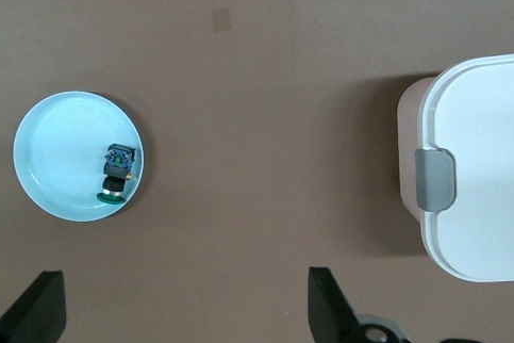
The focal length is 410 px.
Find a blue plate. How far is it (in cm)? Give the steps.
Location: (53, 169)
Edge pixels: (13, 156), (144, 156)
Span in the image = 144 - 13 = 131 px
True span ~ 18.5 cm
Depth = focal length * true span / span in the image = 410 * 18.5 / 131 = 57.9 cm
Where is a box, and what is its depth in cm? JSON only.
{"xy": [494, 169], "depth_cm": 41.3}
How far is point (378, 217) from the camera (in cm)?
58.0
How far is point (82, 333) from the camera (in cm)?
62.3
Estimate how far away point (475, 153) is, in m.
0.412
